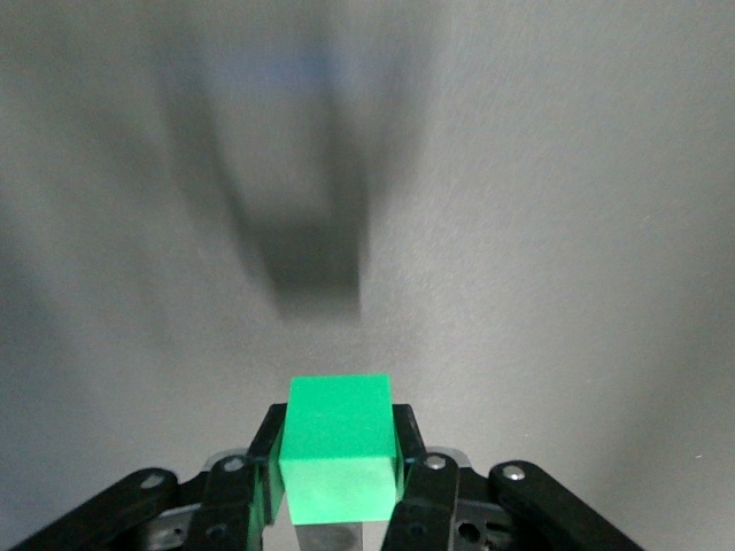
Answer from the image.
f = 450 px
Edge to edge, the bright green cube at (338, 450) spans 3.4 cm.
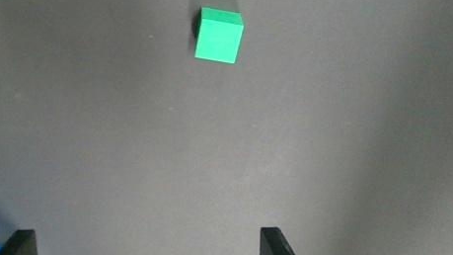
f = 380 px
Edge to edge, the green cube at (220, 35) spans 3.6 cm.
